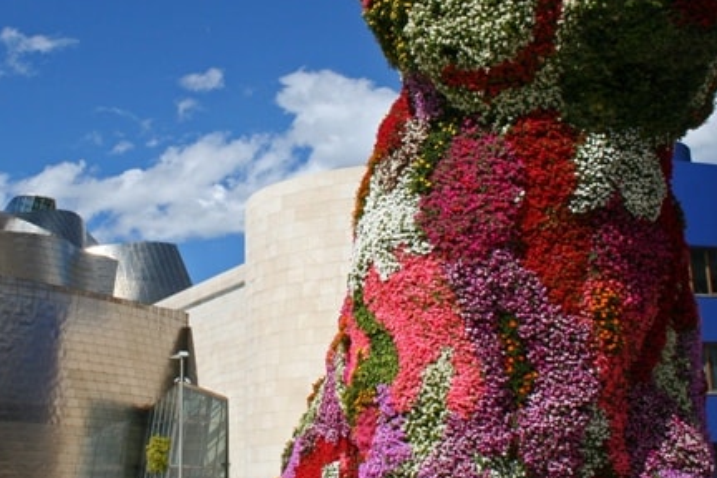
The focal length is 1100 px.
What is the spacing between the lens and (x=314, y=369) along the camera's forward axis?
3310 centimetres

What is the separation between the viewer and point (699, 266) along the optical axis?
30.6 m

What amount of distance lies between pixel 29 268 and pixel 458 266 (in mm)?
43766

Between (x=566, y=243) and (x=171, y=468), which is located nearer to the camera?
(x=566, y=243)

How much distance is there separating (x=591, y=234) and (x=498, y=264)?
876 millimetres

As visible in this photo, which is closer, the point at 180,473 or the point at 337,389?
the point at 337,389

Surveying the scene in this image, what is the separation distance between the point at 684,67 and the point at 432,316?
121 inches

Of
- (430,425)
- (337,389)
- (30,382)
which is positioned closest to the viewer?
(430,425)

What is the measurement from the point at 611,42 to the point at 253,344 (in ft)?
88.0

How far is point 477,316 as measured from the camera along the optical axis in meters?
9.46

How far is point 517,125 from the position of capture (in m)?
9.92

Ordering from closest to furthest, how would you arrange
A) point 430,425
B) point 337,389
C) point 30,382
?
point 430,425, point 337,389, point 30,382

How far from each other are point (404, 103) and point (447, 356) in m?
2.81

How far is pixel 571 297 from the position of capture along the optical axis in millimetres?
9616

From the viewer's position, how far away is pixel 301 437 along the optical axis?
11.8 meters

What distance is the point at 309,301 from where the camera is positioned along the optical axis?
33.3 meters

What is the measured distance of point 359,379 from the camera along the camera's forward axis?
33.3ft

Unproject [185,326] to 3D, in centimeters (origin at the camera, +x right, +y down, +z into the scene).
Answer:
(-712, 358, 4512)

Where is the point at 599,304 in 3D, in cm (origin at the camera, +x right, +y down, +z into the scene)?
(204, 55, 964)

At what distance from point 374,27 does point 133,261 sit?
186ft

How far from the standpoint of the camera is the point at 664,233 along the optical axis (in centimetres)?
1029

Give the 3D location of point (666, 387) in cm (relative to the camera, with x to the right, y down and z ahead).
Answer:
(277, 133, 1038)

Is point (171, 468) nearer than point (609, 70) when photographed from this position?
No
